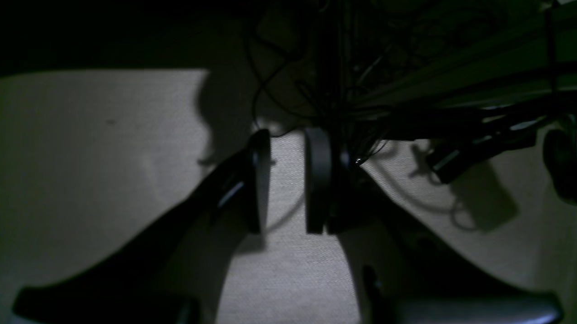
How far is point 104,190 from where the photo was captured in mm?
830

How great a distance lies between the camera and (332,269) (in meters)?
0.871

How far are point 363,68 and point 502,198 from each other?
737mm

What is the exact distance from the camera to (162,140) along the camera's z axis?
815 mm

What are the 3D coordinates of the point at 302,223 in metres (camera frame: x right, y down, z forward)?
(0.048, 0.216, 0.857)

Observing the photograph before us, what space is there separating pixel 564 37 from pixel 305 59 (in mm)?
670

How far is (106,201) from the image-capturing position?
834 millimetres

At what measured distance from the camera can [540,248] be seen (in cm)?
93.6

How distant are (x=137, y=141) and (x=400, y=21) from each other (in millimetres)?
993

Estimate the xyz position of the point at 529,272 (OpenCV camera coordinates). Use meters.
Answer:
(0.965, 0.445, 0.942)

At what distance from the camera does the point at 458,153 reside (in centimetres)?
89.2

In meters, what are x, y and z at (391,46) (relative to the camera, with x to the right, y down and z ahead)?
(0.369, -0.413, 0.877)

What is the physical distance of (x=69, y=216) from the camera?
0.838m

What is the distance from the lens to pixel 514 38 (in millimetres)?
220

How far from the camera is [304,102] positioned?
0.810 m

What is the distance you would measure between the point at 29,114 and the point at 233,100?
0.663 metres

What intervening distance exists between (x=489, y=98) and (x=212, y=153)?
73.5 cm

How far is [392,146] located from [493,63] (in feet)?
2.261
